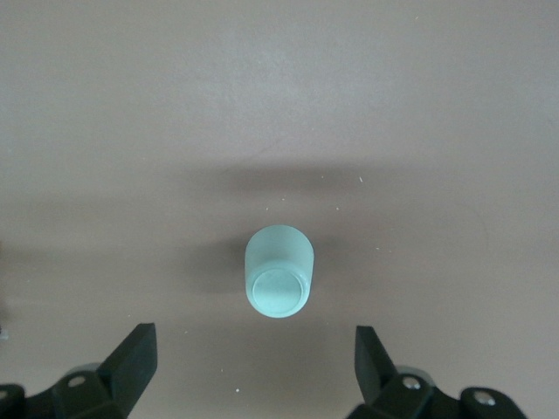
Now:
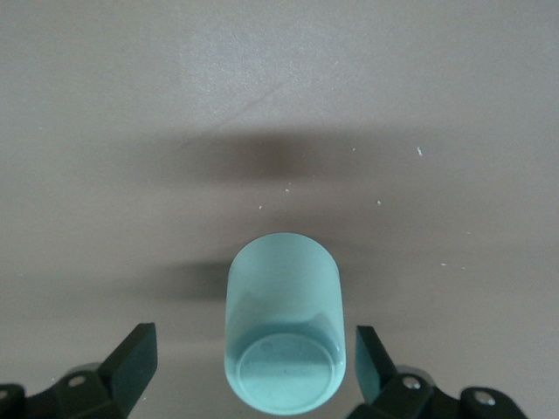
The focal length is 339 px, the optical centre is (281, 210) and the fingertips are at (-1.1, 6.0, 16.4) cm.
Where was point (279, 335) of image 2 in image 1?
[275, 270]
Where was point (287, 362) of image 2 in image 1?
[279, 286]
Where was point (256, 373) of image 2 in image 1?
[263, 290]
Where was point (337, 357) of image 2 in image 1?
[305, 287]
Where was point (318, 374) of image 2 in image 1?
[294, 293]
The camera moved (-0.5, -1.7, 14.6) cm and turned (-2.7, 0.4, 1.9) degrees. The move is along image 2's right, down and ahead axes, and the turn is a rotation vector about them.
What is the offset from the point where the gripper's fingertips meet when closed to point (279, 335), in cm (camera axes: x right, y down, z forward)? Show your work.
Same point in image 1: (275, 270)
Lens distortion: small
Without the rotation = (275, 270) rotated by (2.7, -0.4, -1.9) degrees = (274, 254)
Disparity in y = 254 - 335 = -81 px
Pixels from centre = 254 - 210 = 44 px
Depth = (focal length * move down - pixels from centre * move ahead) / disparity = (339 * (-1.7) - 44 * 14.6) / (-81) = (-576.3 - 642.4) / (-81) = -1218.7 / (-81) = 15.0 cm
Right of the camera = (x - centre x) * depth / focal length = (279 - 281) * 15.0 / 339 = -0.1 cm
Down from the camera = (y - centre y) * depth / focal length = (335 - 210) * 15.0 / 339 = 5.5 cm
From the fingertips = (right, down, depth) - fingertips = (-0.1, 5.5, 15.0) - (-1.1, 6.0, 16.4) = (1.0, -0.5, -1.4) cm
Between the fingers? yes
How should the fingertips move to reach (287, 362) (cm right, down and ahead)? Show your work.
Same point in image 1: (279, 286)
Lens distortion: small
Without the rotation = (279, 286) rotated by (2.7, -0.4, -1.9) degrees = (279, 269)
Disparity in y = 269 - 362 = -93 px
Pixels from centre = 269 - 210 = 59 px
Depth = (focal length * move down - pixels from centre * move ahead) / disparity = (339 * (-1.7) - 59 * 14.6) / (-93) = (-576.3 - 861.4) / (-93) = -1437.7 / (-93) = 15.5 cm
Right of the camera = (x - centre x) * depth / focal length = (287 - 281) * 15.5 / 339 = 0.3 cm
Down from the camera = (y - centre y) * depth / focal length = (362 - 210) * 15.5 / 339 = 6.9 cm
From the fingertips = (right, down, depth) - fingertips = (0.3, 6.9, 15.5) - (-1.1, 6.0, 16.4) = (1.4, 0.9, -0.9) cm
Between the fingers? yes
